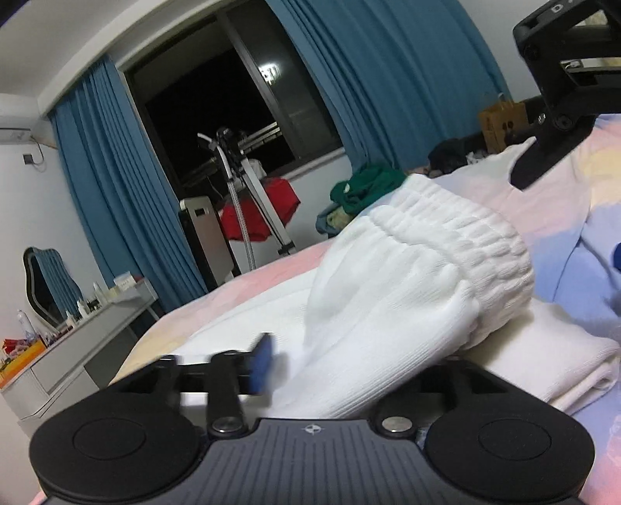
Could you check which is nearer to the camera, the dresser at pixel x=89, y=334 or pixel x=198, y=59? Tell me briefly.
Closer: the dresser at pixel x=89, y=334
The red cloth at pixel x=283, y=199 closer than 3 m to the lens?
yes
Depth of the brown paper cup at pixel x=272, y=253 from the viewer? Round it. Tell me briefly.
This photo doesn't show any brown paper cup.
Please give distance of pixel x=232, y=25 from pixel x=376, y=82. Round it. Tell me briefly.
It's about 1.1 m.
